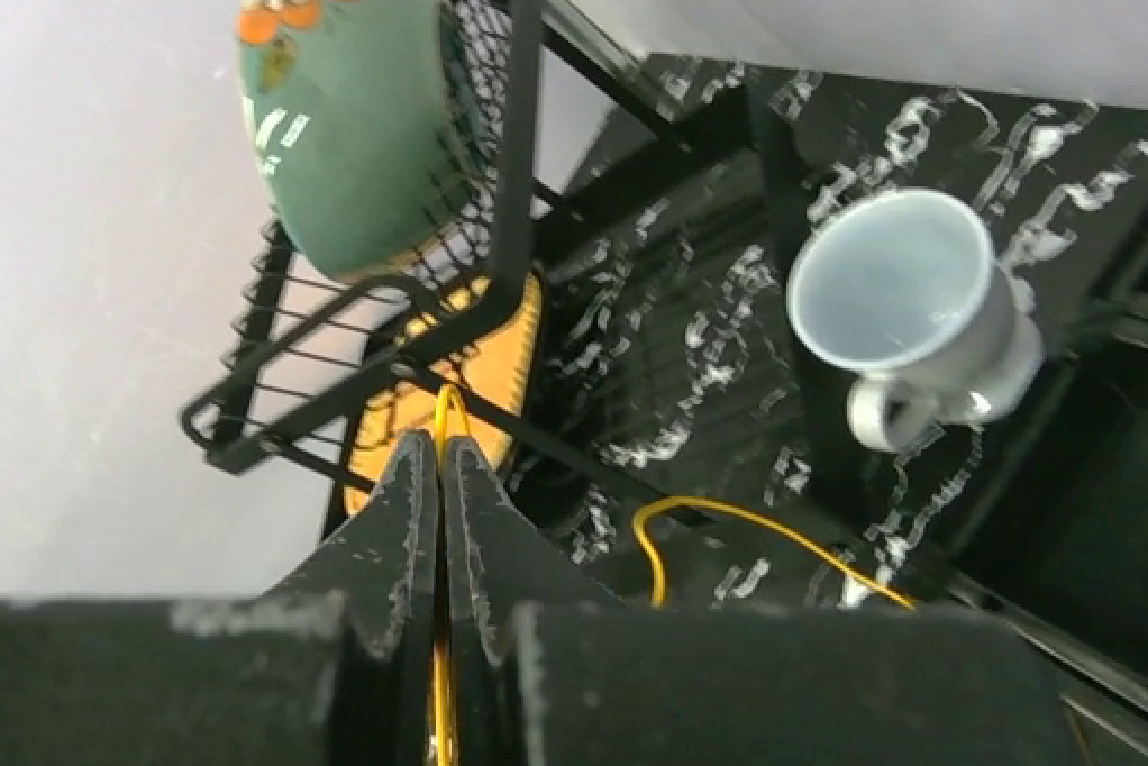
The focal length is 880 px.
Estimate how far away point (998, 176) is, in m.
0.460
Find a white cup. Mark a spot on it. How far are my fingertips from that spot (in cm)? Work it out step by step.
Where the fingertips would meet: pixel (440, 454), depth: about 14.9 cm
White cup: pixel (899, 290), depth: about 40.7 cm
Forward = object depth - fingertip depth = 40.7 - 14.9 = 25.8 cm
Right of the fingertips: about 21.0 cm
Down from the fingertips: about -4.2 cm
Straight-line distance = sqrt(forward^2 + right^2 + down^2) = sqrt(25.8^2 + 21.0^2 + (-4.2)^2) = 33.5 cm
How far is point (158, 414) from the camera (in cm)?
72.7
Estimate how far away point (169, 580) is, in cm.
78.7
